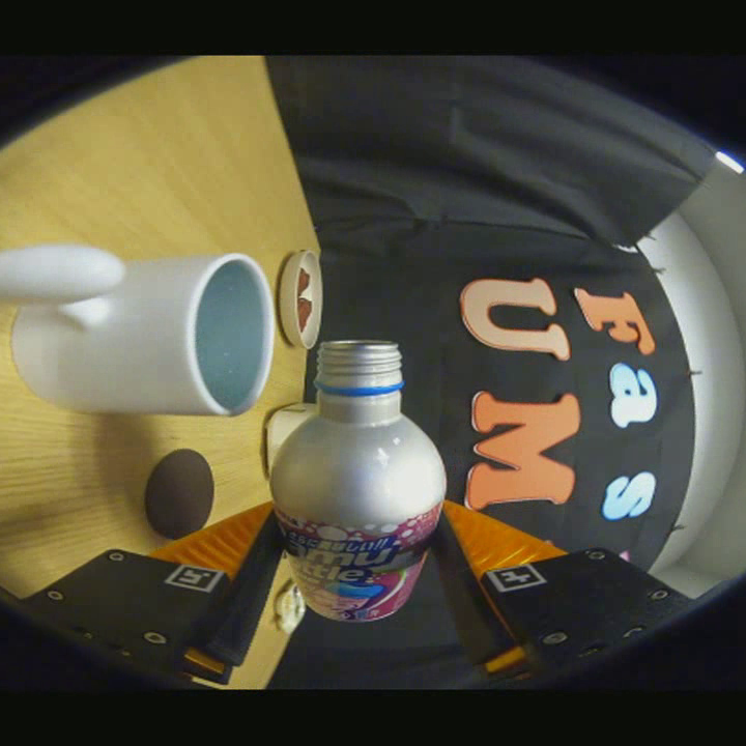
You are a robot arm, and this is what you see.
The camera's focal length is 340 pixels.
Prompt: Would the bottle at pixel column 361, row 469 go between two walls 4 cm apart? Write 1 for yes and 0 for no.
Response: 0

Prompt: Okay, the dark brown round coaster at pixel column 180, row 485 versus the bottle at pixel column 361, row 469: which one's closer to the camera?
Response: bottle

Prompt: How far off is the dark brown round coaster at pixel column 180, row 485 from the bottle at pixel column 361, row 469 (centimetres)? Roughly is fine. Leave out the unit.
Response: 23

